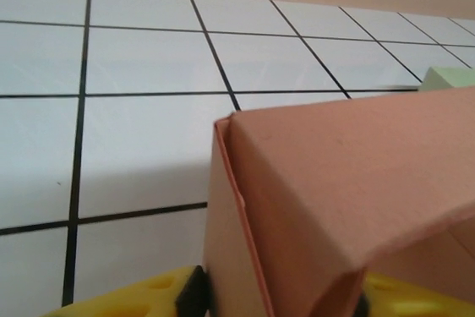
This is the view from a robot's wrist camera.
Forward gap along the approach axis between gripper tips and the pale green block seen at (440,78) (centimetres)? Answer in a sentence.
The approach depth from the fingertips to the pale green block seen at (440,78) is about 18.4 cm.
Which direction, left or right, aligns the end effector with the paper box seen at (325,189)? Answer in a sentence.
To line up with the paper box seen at (325,189), the gripper must shift right.
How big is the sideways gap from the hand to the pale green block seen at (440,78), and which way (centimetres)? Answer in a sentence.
The lateral shift required before the jaws line up with the pale green block seen at (440,78) is 12.7 cm right.
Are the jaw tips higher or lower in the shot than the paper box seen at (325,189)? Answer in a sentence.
The jaw tips are lower in the shot.
